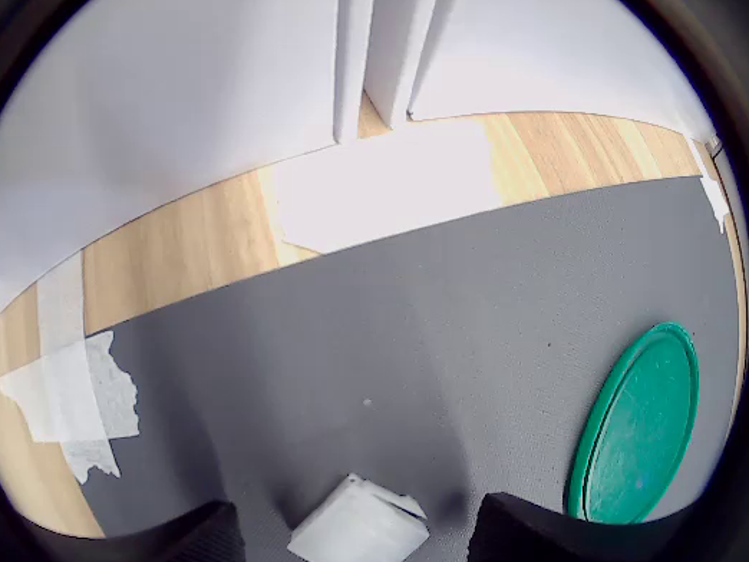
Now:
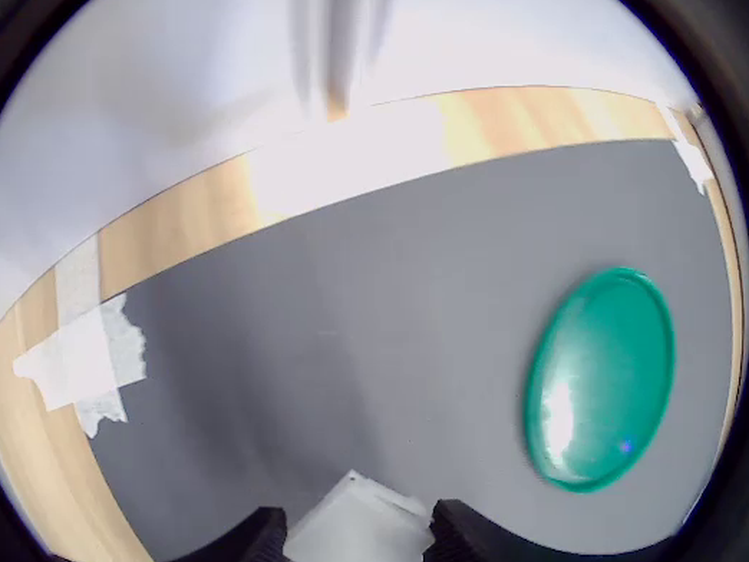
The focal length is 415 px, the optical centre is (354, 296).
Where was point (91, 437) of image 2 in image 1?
[81, 483]
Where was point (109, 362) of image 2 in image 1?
[97, 407]
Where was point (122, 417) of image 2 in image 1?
[115, 472]
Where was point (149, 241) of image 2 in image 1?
[143, 270]
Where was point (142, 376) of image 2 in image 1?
[135, 431]
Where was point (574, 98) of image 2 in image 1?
[619, 131]
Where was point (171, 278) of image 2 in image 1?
[168, 319]
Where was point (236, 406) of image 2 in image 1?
[246, 475]
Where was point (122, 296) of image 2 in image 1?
[110, 333]
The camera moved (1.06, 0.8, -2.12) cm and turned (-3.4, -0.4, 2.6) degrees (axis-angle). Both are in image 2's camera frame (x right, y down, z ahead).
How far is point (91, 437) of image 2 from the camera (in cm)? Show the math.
Match in image 1: (81, 483)
Lens distortion: too large to triangulate
Estimated depth ≈ 10.8 cm
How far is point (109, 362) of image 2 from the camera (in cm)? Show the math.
Match in image 1: (97, 407)
Lens distortion: too large to triangulate
Estimated depth ≈ 11.3 cm
